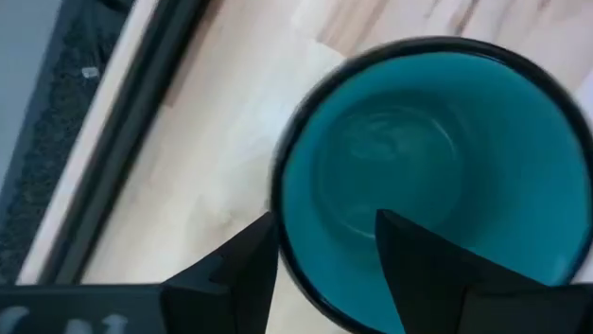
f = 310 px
Prompt: Of point (337, 267) and point (433, 294), which lies nearer to the camera?
Response: point (433, 294)

Prompt: how far between point (290, 135) and point (433, 294)
Give it in inches.
Response: 2.6 inches

Prompt: Going by depth from the camera, is point (322, 154) the nearer one relative to point (514, 117)?
Response: no

Prompt: What's the distance from my viewpoint to point (371, 244) (inches)?
Response: 7.5 inches

Prompt: depth check: point (34, 158) beyond point (290, 135)?
Response: yes

Prompt: what's the real distance point (322, 154) to point (514, 117)
Give it in inches.
Response: 3.9 inches

